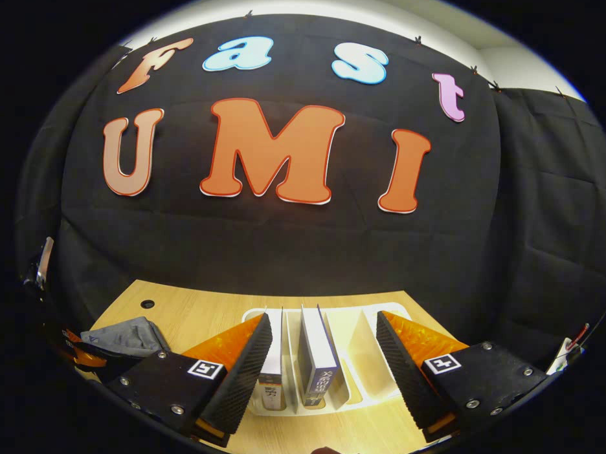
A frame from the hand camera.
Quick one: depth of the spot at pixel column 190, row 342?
Approximately 40.7 centimetres
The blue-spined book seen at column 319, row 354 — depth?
Approximately 21.2 centimetres
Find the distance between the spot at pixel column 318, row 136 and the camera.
Approximately 50.4 centimetres
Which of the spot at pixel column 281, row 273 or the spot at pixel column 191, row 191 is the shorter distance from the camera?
The spot at pixel column 191, row 191
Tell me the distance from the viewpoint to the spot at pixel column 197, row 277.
Approximately 64.7 centimetres
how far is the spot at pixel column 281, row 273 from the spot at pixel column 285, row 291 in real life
Approximately 8.5 centimetres
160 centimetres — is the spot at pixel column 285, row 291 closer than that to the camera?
Yes
